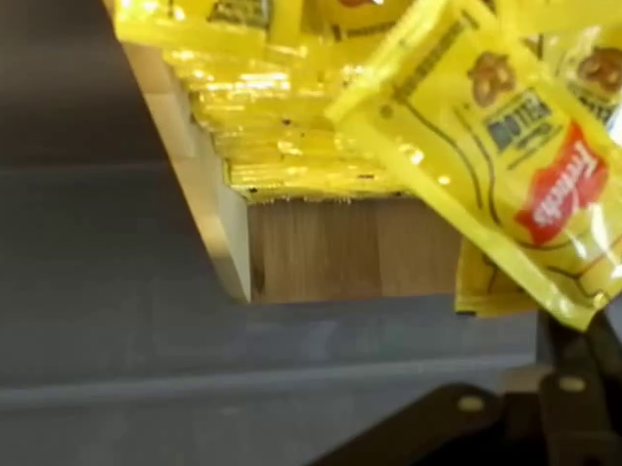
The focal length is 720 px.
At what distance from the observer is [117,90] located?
0.367 metres

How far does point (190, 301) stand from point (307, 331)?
5.6 cm

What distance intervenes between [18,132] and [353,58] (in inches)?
9.54

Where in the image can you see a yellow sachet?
[522,145]

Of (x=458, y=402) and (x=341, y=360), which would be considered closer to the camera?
(x=458, y=402)

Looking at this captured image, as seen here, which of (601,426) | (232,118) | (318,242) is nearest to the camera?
(601,426)

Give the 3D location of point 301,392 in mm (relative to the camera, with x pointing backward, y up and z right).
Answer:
(-337, -75, -4)

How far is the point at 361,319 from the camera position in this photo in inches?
13.39

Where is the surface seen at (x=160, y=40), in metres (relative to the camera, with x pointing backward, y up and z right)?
(-0.164, 0.041, -0.031)

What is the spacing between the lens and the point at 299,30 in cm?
16.3

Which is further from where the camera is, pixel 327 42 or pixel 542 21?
pixel 327 42

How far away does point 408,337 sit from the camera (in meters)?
0.337

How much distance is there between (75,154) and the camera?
0.365m

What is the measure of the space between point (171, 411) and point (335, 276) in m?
0.117

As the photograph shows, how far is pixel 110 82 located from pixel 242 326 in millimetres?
132

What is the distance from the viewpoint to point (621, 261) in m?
0.134

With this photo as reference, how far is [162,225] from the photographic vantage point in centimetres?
35.6

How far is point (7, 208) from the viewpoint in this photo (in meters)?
0.363
